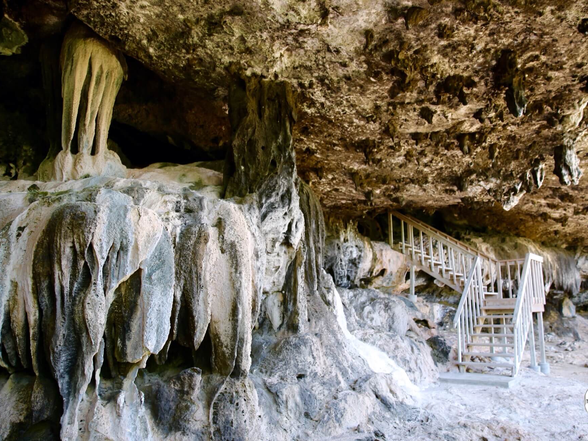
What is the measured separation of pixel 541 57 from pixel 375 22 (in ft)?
6.59

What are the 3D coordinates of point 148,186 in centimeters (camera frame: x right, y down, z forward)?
(-131, -31, 449)

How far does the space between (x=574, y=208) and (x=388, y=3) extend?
867 centimetres

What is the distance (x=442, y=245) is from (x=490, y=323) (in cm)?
205

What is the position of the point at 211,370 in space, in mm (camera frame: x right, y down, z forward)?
(-730, 1324, 4416)

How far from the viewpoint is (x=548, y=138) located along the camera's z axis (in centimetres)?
729

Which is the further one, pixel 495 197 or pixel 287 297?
pixel 495 197

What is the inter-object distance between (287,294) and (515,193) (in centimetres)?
479

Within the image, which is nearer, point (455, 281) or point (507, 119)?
point (507, 119)

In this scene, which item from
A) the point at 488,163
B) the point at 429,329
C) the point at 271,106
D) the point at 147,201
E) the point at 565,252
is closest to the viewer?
the point at 147,201

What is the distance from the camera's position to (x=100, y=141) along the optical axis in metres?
5.16

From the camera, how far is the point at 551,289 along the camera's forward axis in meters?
15.3

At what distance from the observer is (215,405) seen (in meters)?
4.39

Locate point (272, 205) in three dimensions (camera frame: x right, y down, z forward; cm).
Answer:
(-24, -17, 559)

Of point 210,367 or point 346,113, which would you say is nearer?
point 210,367

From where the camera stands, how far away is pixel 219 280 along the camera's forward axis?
4420mm

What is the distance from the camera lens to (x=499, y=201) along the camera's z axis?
31.3ft

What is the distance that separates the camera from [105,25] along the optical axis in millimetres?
4910

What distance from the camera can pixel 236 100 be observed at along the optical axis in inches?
232

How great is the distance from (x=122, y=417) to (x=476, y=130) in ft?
19.6

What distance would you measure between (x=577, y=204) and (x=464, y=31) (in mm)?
7480

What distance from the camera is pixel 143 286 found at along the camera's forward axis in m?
3.80

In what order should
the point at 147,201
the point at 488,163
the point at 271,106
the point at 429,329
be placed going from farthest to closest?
the point at 429,329, the point at 488,163, the point at 271,106, the point at 147,201
